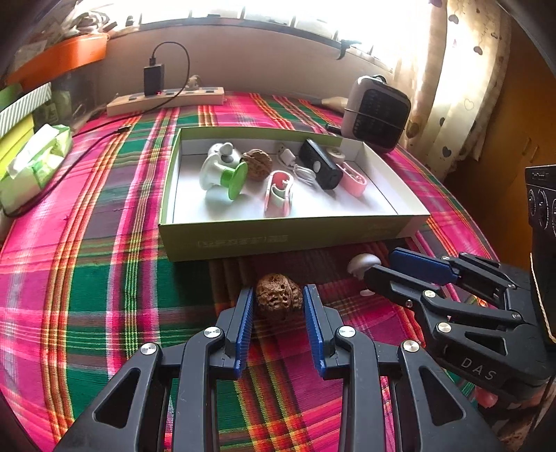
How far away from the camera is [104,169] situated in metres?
0.178

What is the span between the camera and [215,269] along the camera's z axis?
0.137 meters

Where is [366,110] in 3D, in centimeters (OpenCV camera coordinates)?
(15.0, -20.7, 29.1)

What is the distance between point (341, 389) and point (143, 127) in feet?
1.286

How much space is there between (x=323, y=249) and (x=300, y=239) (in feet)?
0.101

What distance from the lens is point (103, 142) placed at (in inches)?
8.43

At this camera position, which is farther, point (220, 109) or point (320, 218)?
point (220, 109)

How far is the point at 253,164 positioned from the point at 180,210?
76 mm

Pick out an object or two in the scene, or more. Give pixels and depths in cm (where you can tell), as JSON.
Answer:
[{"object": "power strip", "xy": [199, 98], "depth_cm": 33.6}, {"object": "green-and-white spool", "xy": [226, 174], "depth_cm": 16.3}, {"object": "tissue pack", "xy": [35, 160]}, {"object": "shallow green-and-white box", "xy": [278, 238], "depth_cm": 13.9}, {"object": "small heater", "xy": [377, 115], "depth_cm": 29.3}, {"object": "brown walnut", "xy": [278, 299], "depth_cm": 10.7}]

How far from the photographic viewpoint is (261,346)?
11.1cm

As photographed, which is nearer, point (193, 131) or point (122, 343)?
point (122, 343)

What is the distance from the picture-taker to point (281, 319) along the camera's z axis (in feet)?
0.355

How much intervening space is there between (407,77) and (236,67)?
0.482 metres

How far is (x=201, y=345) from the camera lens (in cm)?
6.9

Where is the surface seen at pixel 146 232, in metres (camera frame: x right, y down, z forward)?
(-0.100, -0.001, 0.142)

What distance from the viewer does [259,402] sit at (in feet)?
0.292

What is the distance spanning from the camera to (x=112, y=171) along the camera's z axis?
0.179 m

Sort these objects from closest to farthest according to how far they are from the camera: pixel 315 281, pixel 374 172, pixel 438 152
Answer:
pixel 315 281
pixel 374 172
pixel 438 152
